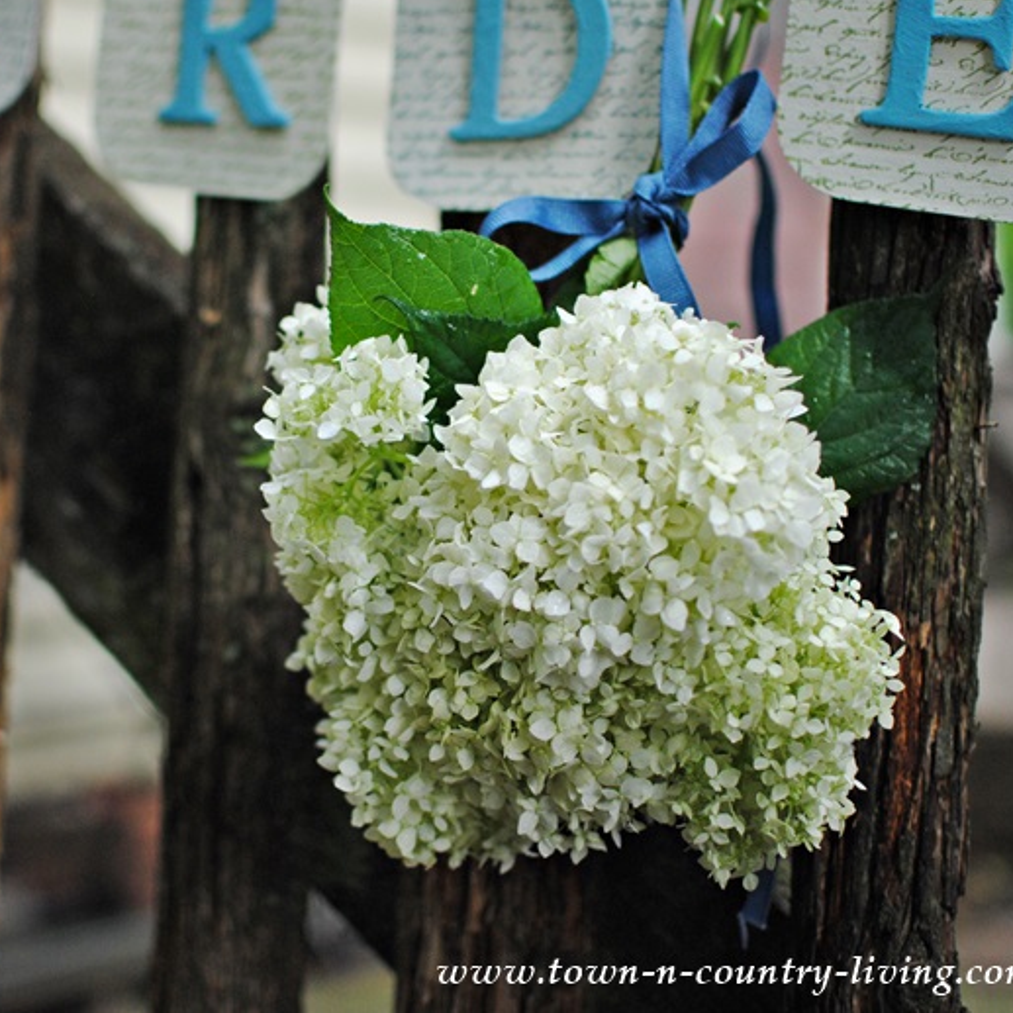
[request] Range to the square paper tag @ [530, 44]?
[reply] 73.5 cm
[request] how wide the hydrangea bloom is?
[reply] 20.6 cm
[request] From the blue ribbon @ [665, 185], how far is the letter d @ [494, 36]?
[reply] 8.9 cm
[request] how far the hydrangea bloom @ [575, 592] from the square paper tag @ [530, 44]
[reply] 22.4 cm
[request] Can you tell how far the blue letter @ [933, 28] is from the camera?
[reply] 67.3 cm
